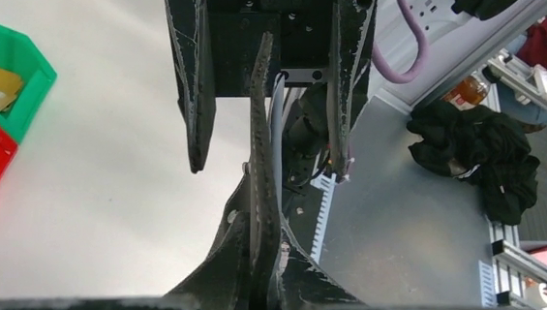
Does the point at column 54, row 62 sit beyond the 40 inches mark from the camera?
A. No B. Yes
A. No

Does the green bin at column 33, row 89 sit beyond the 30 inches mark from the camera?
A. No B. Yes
A. No

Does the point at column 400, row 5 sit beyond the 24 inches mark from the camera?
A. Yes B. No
B. No

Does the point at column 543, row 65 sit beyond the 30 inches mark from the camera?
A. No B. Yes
B. Yes

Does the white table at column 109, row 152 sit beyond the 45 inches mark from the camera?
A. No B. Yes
A. No

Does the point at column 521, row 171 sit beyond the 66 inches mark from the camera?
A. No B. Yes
A. No

